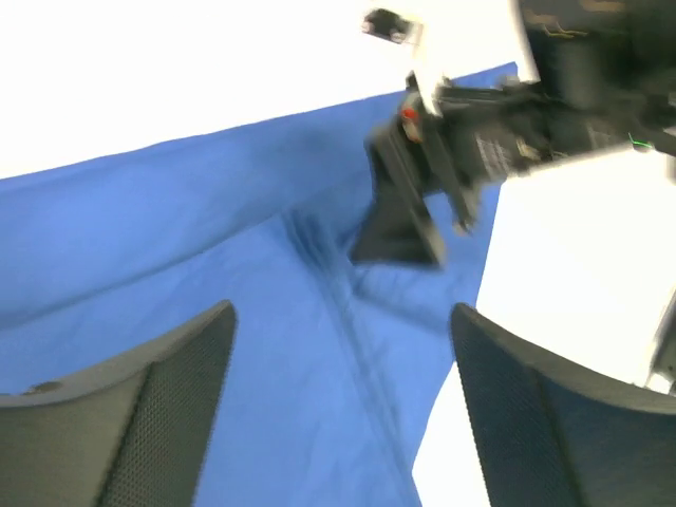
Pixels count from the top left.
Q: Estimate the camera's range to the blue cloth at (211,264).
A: Approx. 41 centimeters.
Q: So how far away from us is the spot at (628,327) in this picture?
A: Approx. 48 centimeters.
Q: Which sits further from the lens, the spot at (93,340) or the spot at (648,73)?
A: The spot at (93,340).
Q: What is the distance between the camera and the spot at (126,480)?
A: Approx. 7 centimeters.
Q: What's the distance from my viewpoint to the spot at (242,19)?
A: Approx. 47 centimeters.
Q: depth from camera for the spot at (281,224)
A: Approx. 43 centimeters.
